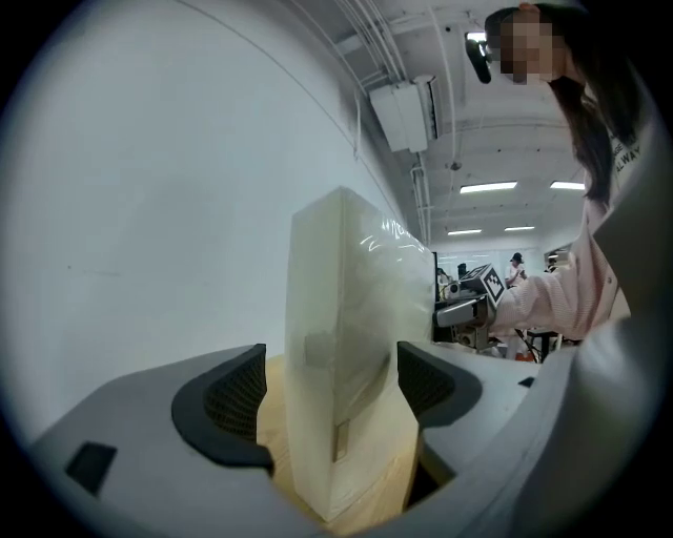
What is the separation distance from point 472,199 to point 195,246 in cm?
616.6

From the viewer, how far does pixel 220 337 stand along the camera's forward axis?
1.123 ft

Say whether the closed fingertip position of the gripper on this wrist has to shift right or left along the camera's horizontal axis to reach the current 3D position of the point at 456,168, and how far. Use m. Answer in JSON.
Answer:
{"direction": "right", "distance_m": 1.979}

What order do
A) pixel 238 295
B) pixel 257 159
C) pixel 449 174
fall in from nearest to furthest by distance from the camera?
pixel 238 295 < pixel 257 159 < pixel 449 174

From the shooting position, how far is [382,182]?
1.89 metres

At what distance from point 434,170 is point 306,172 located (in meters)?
3.98

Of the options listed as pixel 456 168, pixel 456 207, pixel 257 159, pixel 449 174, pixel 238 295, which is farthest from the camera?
pixel 456 207

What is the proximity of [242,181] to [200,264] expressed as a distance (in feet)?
0.92

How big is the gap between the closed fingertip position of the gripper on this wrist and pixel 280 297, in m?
0.47

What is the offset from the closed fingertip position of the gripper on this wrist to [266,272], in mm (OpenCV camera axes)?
(-234, -39, 379)

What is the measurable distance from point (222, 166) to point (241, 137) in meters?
0.14

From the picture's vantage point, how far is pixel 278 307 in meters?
0.52

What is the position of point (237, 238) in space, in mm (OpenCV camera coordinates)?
(-284, -86, 407)

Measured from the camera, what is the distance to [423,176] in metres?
2.28

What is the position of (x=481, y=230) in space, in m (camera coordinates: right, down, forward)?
(5.281, -1.374, 4.532)

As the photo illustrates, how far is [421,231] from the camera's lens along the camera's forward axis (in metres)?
4.94

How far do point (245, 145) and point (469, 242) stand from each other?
7.21 meters

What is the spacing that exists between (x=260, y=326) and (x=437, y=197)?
553.4 cm

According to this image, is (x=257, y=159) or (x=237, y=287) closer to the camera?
(x=237, y=287)

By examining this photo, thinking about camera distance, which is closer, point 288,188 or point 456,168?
point 288,188

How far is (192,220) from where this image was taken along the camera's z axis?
0.992ft

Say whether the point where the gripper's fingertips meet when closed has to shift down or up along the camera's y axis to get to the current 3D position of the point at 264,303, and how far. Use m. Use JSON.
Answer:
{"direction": "down", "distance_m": 0.058}

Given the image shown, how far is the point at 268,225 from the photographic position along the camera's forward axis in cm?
50.3

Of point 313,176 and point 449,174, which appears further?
point 449,174

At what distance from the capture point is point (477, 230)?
4577 mm

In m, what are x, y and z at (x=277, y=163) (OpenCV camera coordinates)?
(-0.227, -0.403, 0.524)

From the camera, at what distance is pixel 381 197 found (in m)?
1.79
